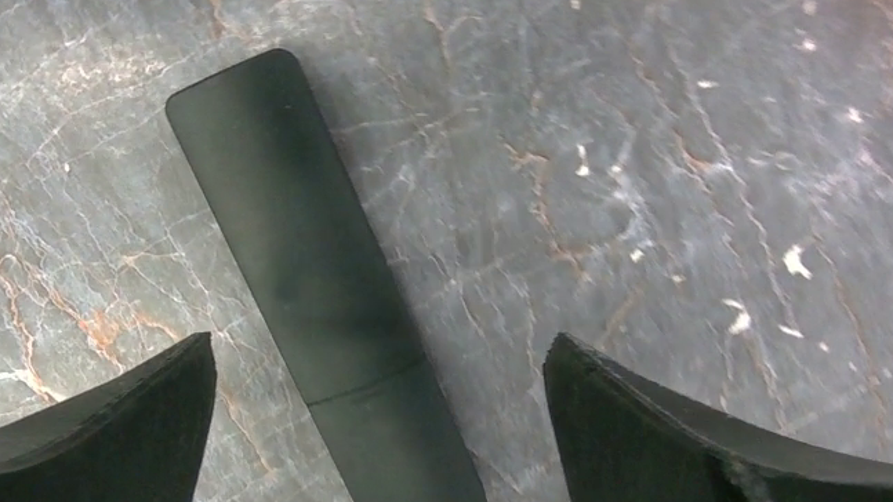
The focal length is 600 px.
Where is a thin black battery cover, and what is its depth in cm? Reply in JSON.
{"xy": [244, 116], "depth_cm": 15.8}
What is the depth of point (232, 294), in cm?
17.8
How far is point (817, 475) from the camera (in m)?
0.062
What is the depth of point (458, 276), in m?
0.181
